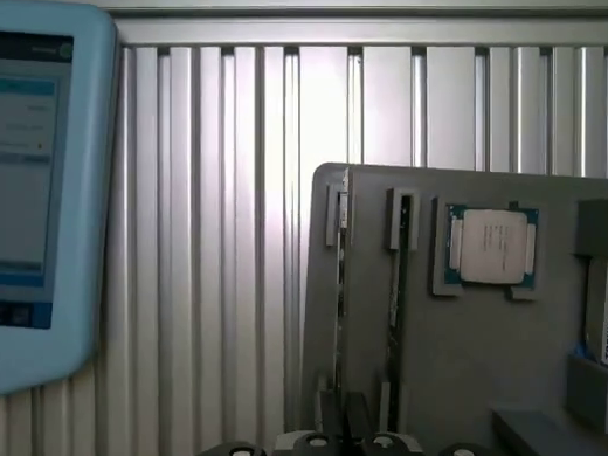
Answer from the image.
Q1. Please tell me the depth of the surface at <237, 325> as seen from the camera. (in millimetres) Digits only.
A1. 288

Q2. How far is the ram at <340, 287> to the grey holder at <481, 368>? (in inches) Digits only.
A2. 3.9

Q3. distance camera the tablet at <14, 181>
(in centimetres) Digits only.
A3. 25.8

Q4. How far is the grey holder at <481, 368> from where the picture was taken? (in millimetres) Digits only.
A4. 275

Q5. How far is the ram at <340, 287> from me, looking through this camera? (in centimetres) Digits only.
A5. 27.5

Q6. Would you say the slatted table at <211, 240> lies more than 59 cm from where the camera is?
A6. no

